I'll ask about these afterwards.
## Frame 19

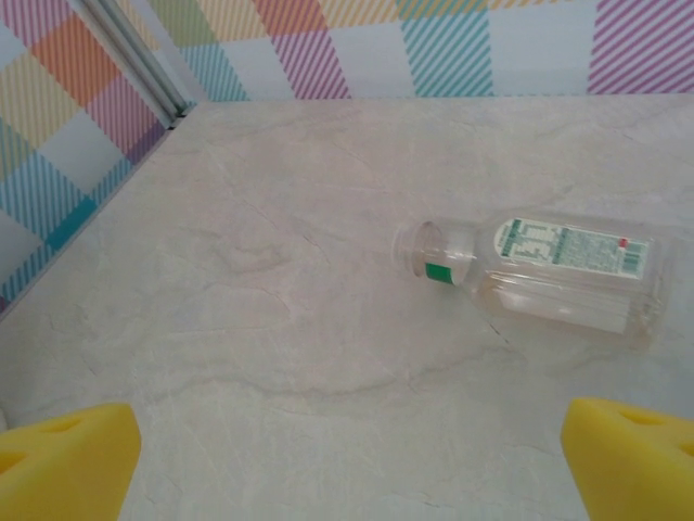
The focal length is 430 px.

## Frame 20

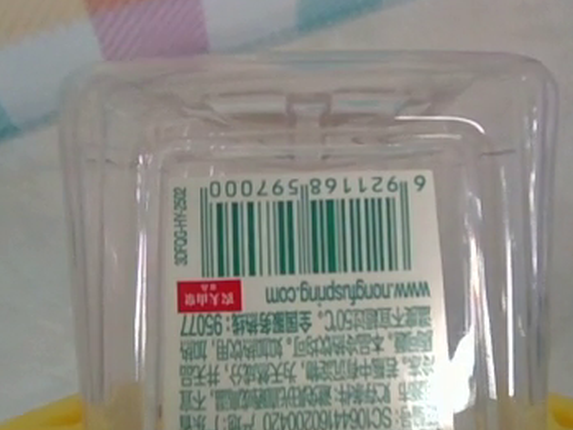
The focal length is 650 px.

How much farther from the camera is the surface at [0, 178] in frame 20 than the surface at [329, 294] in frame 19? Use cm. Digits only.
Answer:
15.6
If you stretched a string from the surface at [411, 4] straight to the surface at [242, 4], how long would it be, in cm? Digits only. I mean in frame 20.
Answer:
16.7
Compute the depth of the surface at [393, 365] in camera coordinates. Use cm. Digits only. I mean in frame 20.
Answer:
7.6
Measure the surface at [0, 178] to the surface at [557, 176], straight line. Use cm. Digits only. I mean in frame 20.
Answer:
43.7
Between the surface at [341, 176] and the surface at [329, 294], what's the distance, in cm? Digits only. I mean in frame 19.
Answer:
14.2
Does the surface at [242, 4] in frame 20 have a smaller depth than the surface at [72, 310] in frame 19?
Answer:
No
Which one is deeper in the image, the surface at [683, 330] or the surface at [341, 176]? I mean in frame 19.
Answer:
surface at [341, 176]
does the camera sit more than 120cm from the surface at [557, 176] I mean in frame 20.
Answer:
No
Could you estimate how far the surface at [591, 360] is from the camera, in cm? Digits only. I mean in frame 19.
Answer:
25.4
